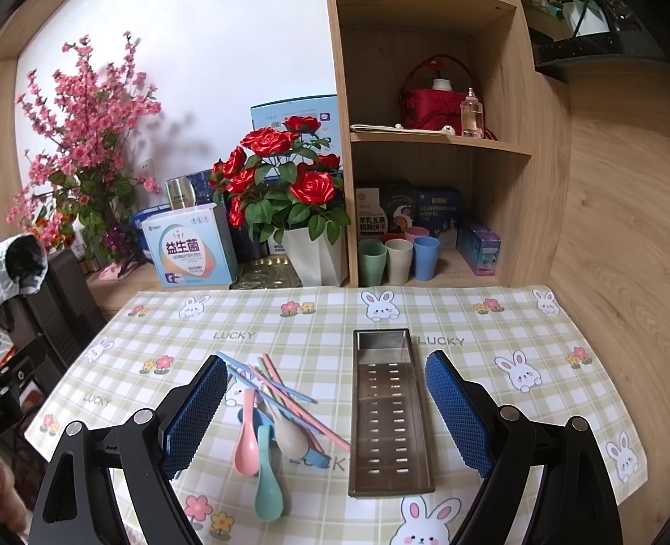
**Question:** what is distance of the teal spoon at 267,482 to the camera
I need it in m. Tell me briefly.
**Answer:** It's roughly 0.259 m from the lens.

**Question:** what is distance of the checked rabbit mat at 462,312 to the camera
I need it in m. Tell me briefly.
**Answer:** It's roughly 0.552 m from the lens.

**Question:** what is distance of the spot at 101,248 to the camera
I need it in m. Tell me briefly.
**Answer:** It's roughly 0.845 m from the lens.

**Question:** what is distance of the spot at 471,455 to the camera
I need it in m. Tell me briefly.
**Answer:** It's roughly 0.066 m from the lens.

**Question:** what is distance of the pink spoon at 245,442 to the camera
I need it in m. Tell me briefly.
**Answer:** It's roughly 0.309 m from the lens.

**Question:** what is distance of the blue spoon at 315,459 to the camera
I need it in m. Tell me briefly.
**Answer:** It's roughly 0.289 m from the lens.

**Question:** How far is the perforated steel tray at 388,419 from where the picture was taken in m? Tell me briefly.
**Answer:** Close to 0.350 m.

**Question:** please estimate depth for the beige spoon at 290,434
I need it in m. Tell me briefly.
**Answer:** That's 0.308 m.

